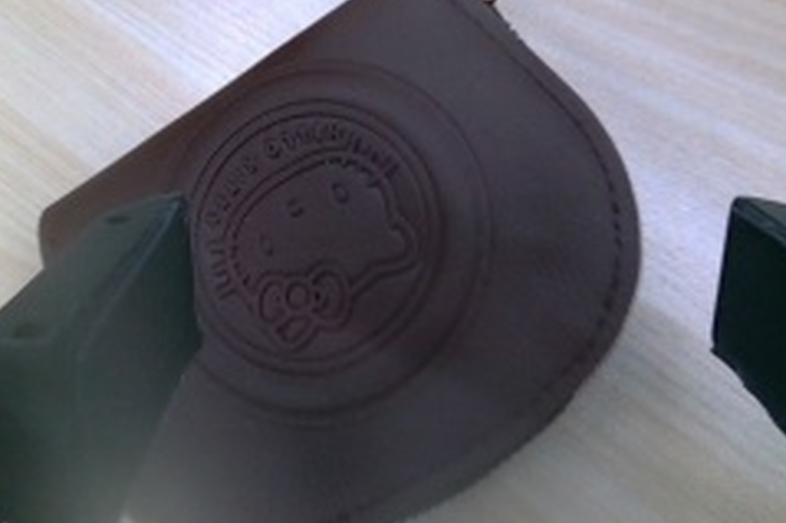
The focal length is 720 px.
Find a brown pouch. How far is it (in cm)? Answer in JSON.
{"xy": [399, 175], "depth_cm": 12.5}
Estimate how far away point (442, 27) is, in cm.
12.9
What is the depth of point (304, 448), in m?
0.121
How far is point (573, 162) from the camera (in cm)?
11.8
